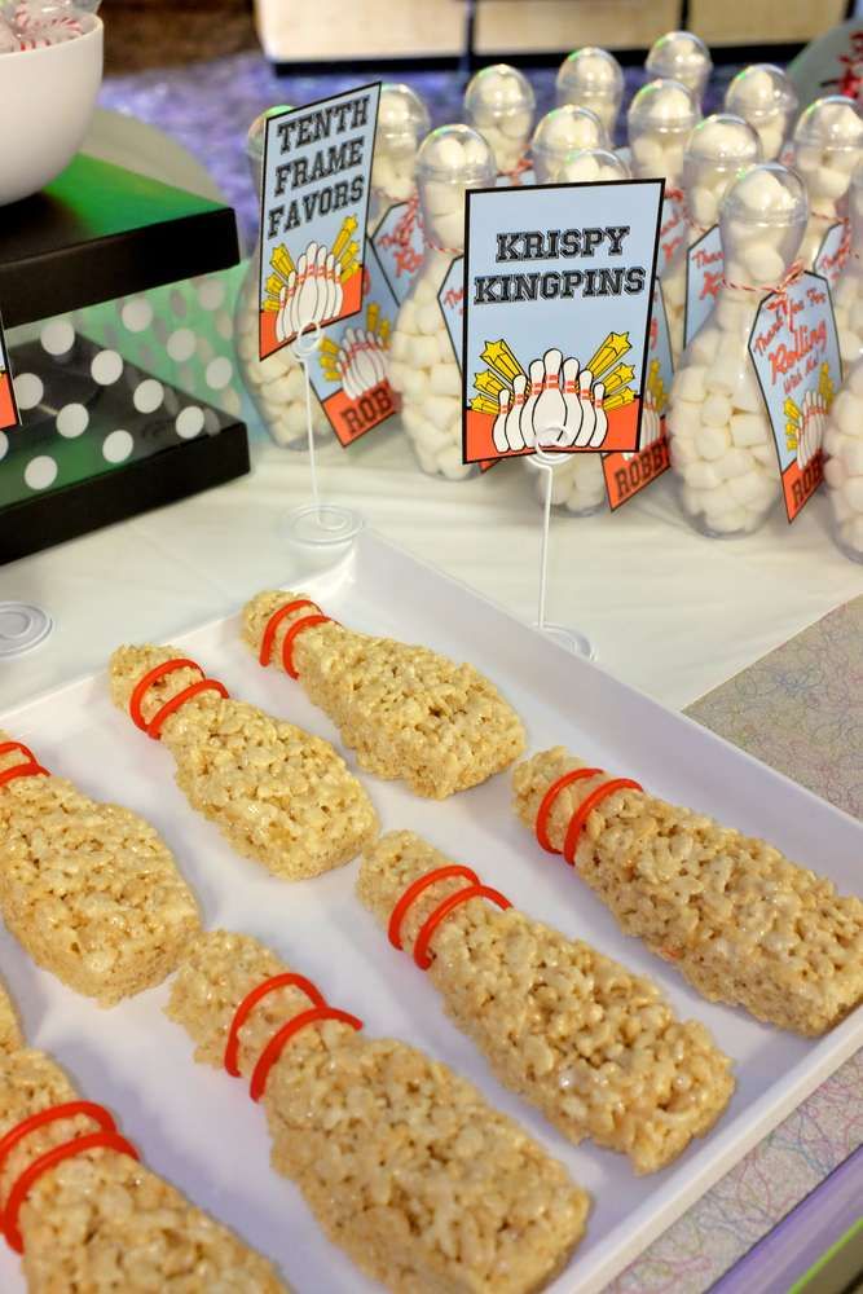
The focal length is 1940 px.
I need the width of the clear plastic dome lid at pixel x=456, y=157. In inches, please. 1.2
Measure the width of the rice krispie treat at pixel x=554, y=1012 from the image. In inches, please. 1.9
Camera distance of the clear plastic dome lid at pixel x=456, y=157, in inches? 30.2
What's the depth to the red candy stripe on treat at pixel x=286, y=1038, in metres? 0.574
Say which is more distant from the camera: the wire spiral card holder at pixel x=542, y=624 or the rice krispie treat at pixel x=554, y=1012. wire spiral card holder
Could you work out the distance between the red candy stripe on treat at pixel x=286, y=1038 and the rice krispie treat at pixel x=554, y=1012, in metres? 0.080
